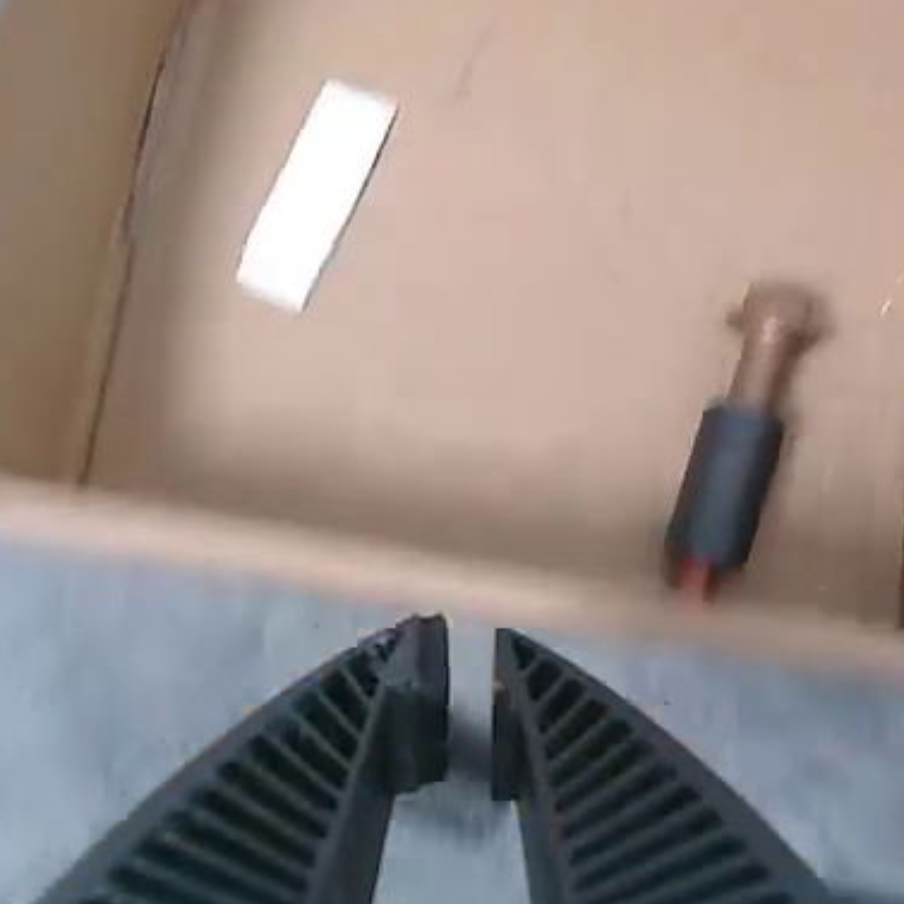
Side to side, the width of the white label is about 19mm.
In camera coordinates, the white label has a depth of 251mm.
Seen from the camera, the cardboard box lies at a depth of 237mm.
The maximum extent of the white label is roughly 56mm.
